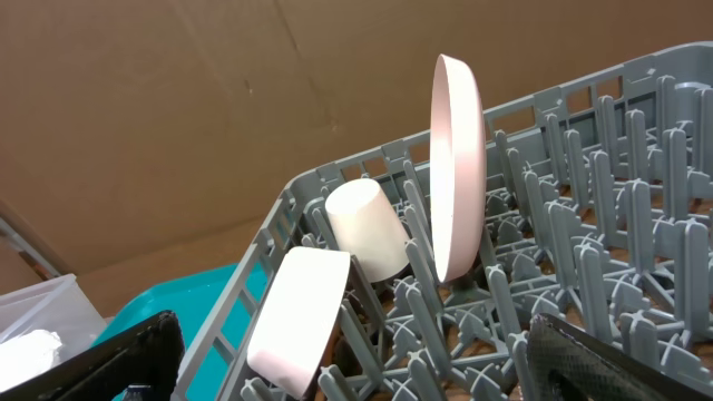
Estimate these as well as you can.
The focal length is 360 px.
**Question:** Range to the surface at <345, 55>? Use centimeters.
**Answer:** 53.8 cm

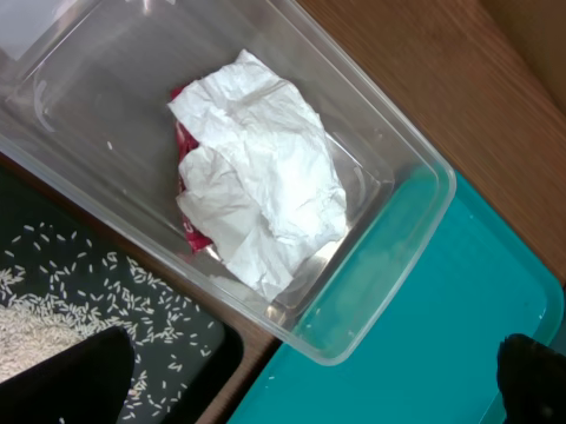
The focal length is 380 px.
**Question:** Range to the surface at <316, 336>? Use centimeters.
**Answer:** 36.6 cm

